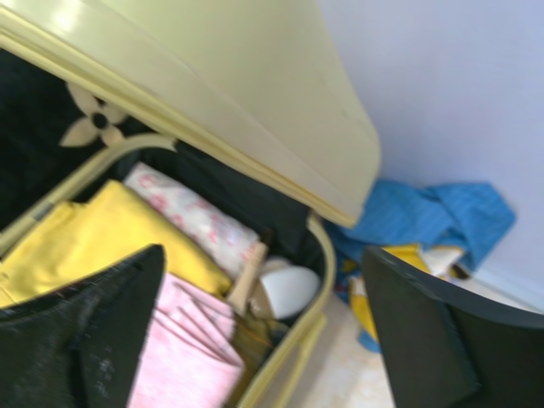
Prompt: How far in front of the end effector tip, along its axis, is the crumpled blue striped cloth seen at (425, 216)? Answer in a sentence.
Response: Moving straight along its axis, the tool tip reaches the level of the crumpled blue striped cloth seen at (425, 216) after 0.164m.

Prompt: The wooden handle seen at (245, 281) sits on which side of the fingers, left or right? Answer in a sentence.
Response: With respect to the fingers, the wooden handle seen at (245, 281) is located on the left.

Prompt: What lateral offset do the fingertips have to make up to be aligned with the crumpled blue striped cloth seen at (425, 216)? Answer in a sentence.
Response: Measured left/right from the fingertips, the crumpled blue striped cloth seen at (425, 216) sits 0.187m right.

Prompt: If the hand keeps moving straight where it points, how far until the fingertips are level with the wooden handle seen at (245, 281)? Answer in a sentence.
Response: The gripper's remaining advance to be level with the wooden handle seen at (245, 281) is 0.117m.

